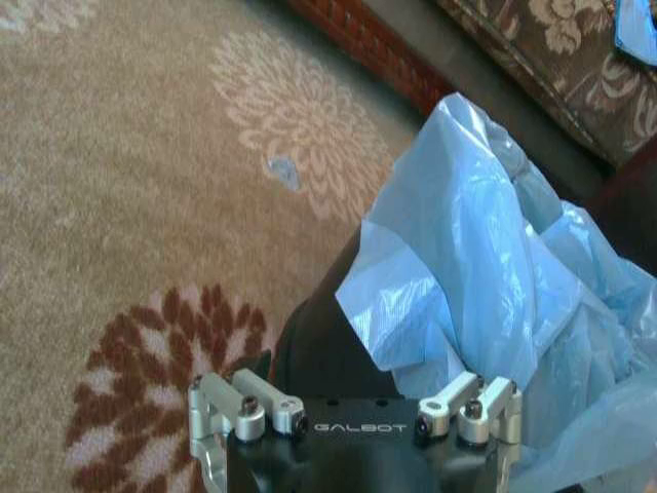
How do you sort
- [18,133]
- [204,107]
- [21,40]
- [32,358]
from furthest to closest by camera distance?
1. [204,107]
2. [21,40]
3. [18,133]
4. [32,358]

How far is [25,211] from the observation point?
0.309 meters

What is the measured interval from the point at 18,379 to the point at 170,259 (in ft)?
0.478

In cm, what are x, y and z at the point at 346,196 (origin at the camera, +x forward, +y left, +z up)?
(62.5, -2.5, 7.4)

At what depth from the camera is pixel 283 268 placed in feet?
1.489

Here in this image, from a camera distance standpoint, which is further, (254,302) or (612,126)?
(612,126)

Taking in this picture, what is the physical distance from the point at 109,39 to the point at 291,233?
13.08 inches

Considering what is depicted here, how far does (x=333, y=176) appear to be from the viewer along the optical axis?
0.633 metres

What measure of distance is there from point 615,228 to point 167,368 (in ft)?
2.380

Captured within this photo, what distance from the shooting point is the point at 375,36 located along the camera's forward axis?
30.04 inches

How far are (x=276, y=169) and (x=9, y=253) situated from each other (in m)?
0.334

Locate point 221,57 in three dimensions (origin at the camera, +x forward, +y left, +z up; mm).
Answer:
(615, 205, 266)

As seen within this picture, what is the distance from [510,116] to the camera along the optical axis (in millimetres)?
919

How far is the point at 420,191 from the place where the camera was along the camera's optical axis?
0.226m

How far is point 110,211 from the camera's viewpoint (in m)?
0.355

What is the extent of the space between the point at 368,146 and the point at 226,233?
44.4 centimetres

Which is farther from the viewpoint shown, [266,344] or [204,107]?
[204,107]

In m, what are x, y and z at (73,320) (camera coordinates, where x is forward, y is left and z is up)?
(0.288, 0.225, -0.046)

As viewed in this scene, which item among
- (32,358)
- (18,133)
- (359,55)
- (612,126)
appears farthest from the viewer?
(612,126)

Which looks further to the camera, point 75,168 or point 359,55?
point 359,55

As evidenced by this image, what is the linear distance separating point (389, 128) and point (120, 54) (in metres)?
0.626

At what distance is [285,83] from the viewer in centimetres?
70.1

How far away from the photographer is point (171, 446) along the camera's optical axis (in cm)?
28.4
